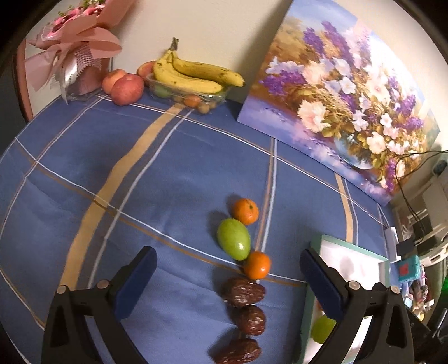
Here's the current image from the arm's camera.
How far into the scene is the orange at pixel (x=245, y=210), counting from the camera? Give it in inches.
It's roughly 8.8 in from the lens.
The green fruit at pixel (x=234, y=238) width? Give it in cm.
I'd put it at 4.9 cm.
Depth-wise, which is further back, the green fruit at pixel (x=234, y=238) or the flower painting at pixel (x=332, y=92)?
The flower painting, by depth.
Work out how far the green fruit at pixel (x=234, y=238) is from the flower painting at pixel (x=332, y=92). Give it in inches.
My estimate is 14.0 in.
